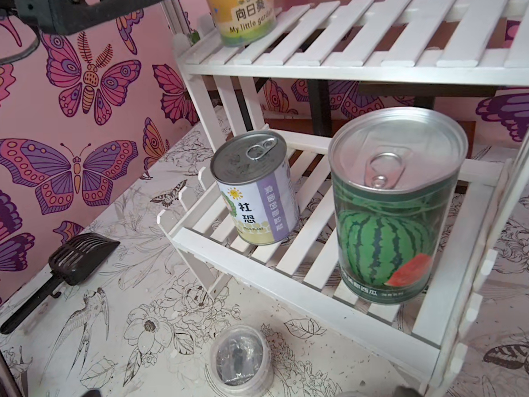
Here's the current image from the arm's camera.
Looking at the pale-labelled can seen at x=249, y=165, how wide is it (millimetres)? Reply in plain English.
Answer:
A gripper closing on the pale-labelled can seen at x=249, y=165 needs an opening of about 65 millimetres.
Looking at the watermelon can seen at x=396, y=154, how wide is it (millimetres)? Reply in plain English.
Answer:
A gripper closing on the watermelon can seen at x=396, y=154 needs an opening of about 68 millimetres.
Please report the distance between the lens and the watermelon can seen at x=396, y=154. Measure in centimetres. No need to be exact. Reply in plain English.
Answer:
The watermelon can seen at x=396, y=154 has a depth from the camera of 18 centimetres.
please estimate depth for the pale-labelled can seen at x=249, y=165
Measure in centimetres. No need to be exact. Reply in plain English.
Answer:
In camera coordinates, the pale-labelled can seen at x=249, y=165 has a depth of 28 centimetres.
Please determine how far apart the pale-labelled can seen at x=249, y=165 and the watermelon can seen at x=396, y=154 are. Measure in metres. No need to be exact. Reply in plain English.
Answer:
Measured point to point, the pale-labelled can seen at x=249, y=165 and the watermelon can seen at x=396, y=154 are 0.13 metres apart.
